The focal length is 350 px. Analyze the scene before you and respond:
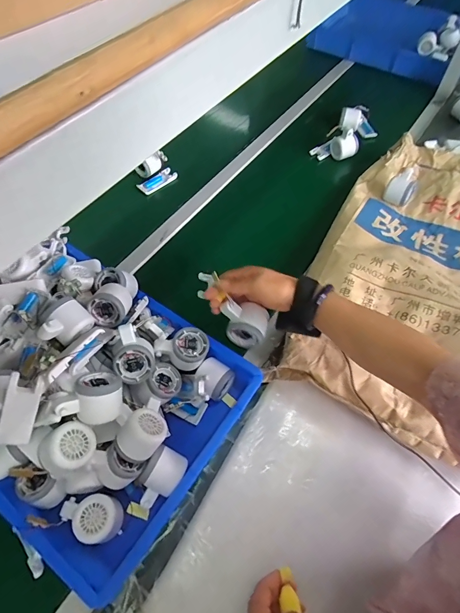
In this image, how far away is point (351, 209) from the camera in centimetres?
76.9

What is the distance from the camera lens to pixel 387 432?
546 mm

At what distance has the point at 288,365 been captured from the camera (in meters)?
0.577

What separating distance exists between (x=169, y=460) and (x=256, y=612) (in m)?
0.210

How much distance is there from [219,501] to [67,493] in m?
0.221

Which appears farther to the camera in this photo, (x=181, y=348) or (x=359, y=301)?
(x=359, y=301)

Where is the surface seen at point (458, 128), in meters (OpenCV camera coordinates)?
(0.692, -0.539, 1.061)

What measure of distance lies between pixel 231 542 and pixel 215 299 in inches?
14.00

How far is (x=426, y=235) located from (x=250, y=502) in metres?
0.659

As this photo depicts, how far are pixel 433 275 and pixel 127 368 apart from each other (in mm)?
561

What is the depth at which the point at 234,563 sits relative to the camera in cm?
49.5

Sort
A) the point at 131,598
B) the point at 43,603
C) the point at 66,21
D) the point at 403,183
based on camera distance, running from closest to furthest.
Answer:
the point at 66,21, the point at 131,598, the point at 43,603, the point at 403,183

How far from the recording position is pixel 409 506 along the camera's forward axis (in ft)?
1.703

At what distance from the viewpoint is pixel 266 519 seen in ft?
1.735

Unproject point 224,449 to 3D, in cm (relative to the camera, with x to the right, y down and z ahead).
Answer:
(-0.9, 23.1, 56.7)

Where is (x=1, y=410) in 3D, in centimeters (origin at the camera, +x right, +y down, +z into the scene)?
(-28.1, 12.8, 43.1)

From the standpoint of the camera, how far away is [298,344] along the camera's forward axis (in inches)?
23.06

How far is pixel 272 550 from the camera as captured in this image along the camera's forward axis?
1.669 ft

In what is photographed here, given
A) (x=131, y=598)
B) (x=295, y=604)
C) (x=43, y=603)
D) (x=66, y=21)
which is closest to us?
(x=66, y=21)

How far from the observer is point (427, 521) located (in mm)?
507

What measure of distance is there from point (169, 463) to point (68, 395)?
0.174 meters

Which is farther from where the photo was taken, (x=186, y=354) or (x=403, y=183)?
(x=403, y=183)

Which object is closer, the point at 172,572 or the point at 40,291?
the point at 172,572
